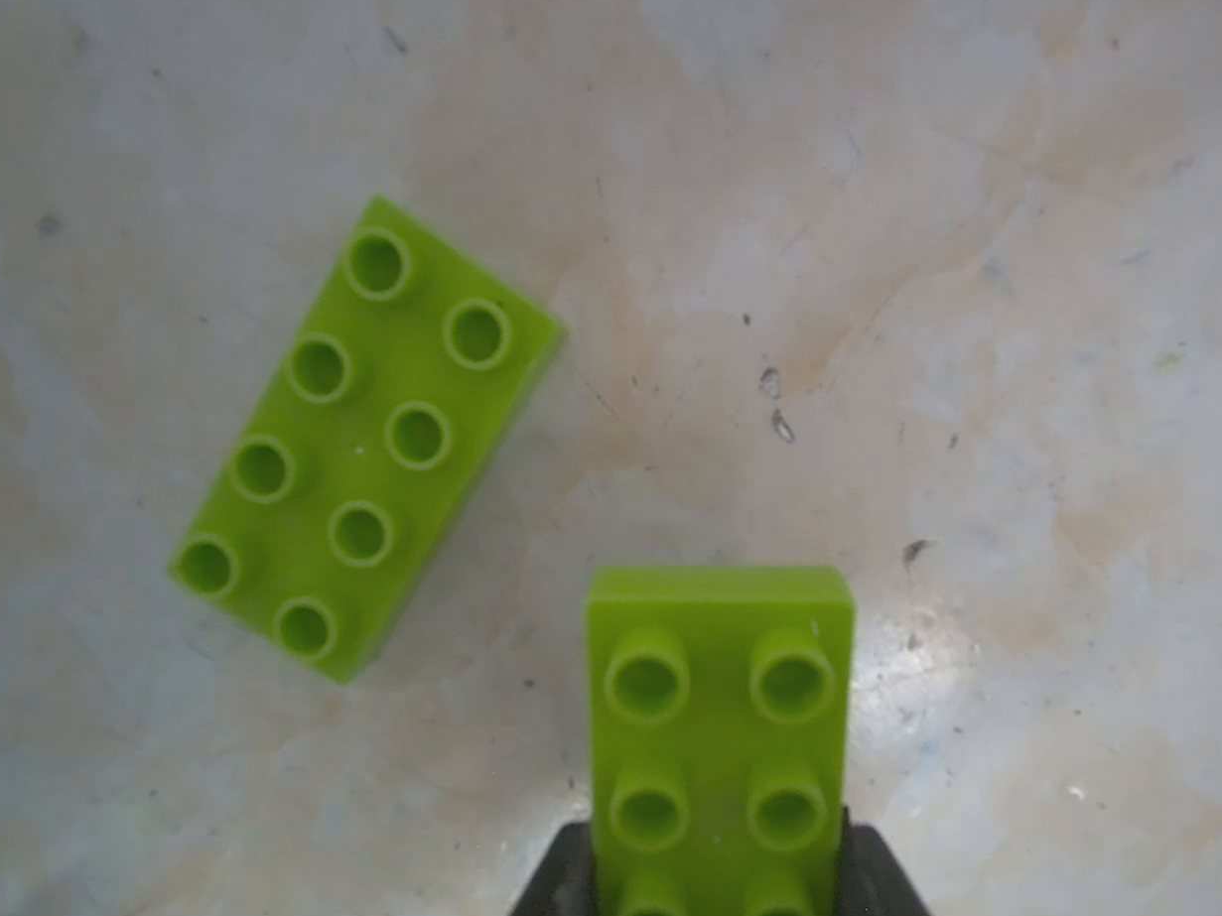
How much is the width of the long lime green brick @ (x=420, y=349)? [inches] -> ~1.2 in
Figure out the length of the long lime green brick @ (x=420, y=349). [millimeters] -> ~60 mm
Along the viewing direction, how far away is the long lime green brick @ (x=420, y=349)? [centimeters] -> ~9.4 cm
